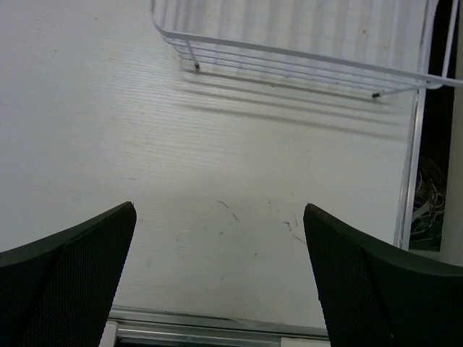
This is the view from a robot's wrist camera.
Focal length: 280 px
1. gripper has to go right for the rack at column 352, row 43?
yes
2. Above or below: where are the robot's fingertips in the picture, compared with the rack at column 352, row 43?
below
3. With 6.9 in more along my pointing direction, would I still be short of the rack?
yes
